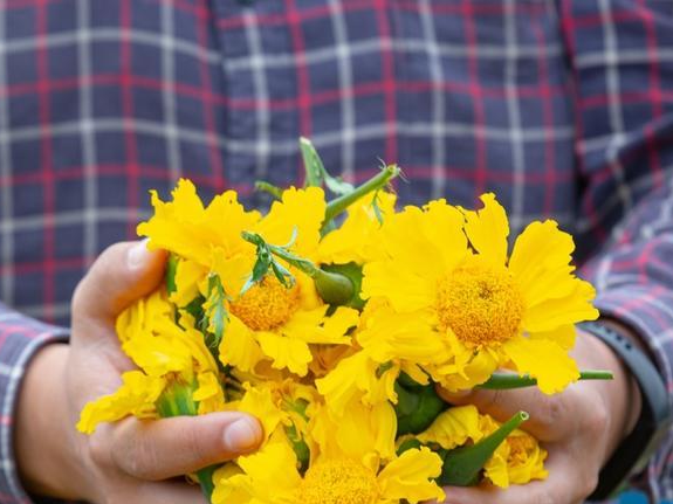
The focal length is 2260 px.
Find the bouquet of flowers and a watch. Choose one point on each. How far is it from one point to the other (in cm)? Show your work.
Bouquet of flowers: pixel (342, 455), depth ≈ 78.5 cm
Watch: pixel (647, 413), depth ≈ 94.4 cm
Difference in the image plane ≈ 14.8 cm
Depth difference = 94.4 - 78.5 = 15.9 cm
Total distance = √(difference in the image plane² + depth difference²) = √(14.8² + 15.9²) = 21.7 cm
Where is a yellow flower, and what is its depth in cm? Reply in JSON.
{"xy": [476, 295], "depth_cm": 77.6}
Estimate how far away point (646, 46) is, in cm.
110.7
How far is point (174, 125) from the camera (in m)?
1.08
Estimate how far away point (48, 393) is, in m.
0.91
